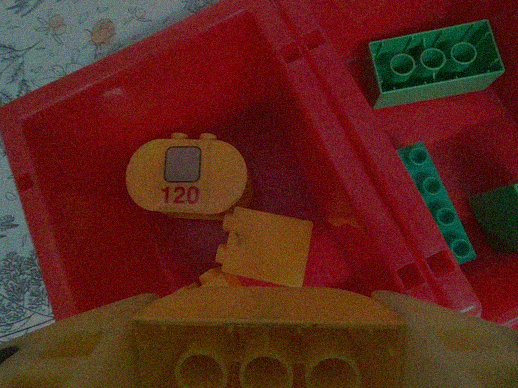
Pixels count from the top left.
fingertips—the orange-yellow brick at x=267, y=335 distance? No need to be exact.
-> 1 in
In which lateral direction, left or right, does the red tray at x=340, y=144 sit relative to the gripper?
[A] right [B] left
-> A
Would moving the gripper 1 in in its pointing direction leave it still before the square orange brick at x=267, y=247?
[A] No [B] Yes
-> B
